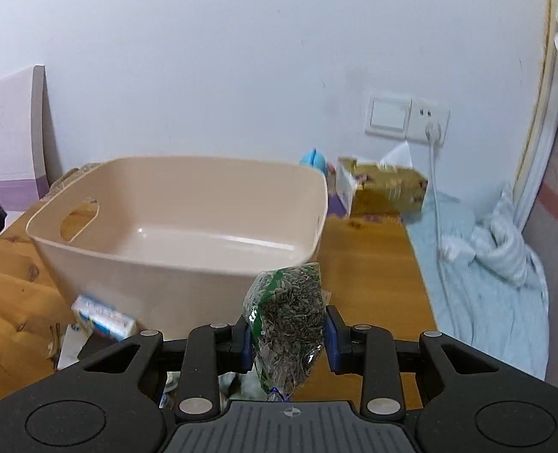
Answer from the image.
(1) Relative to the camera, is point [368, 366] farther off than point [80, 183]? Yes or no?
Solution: no
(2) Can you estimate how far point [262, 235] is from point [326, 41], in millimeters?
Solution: It's about 395 mm.
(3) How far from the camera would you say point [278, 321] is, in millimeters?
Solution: It's 119 mm away.
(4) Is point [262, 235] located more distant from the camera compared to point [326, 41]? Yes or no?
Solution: no
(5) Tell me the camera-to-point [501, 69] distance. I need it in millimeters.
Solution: Depth: 486 mm.
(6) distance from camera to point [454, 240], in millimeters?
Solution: 502 mm or so.
